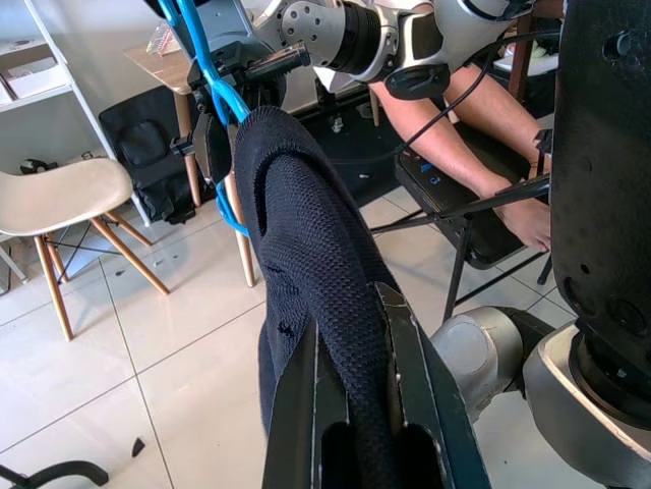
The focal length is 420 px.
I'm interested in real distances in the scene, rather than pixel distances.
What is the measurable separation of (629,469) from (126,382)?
1255mm

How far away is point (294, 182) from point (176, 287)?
60.29 inches

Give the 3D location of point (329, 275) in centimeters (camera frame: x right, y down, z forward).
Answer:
(0.0, 0.6, 8.0)

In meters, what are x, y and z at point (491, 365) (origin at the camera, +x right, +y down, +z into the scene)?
(0.154, 0.115, 0.394)

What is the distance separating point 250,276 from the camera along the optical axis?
4.702 feet

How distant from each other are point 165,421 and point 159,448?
70 millimetres

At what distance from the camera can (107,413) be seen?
1139 mm

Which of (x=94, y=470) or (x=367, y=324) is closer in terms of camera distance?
(x=367, y=324)

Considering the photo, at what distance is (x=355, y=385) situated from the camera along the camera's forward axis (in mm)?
69

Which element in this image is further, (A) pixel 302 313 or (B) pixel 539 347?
(B) pixel 539 347

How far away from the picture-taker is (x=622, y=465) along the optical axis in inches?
10.58

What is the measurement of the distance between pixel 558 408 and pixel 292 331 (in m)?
0.287

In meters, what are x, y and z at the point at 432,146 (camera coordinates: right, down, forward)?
(0.238, -0.225, 0.956)

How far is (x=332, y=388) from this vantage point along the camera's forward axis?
6.9cm

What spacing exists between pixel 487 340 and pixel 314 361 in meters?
0.371

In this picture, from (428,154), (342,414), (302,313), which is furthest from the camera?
(428,154)

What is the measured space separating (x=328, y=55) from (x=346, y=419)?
36.7cm

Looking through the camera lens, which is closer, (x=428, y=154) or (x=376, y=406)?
(x=376, y=406)

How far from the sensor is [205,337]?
4.216 feet

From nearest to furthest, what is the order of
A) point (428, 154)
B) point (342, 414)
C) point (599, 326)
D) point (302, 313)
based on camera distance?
point (342, 414)
point (302, 313)
point (599, 326)
point (428, 154)

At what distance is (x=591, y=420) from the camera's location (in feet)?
0.902

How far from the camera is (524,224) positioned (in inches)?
34.15

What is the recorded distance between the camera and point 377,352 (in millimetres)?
72
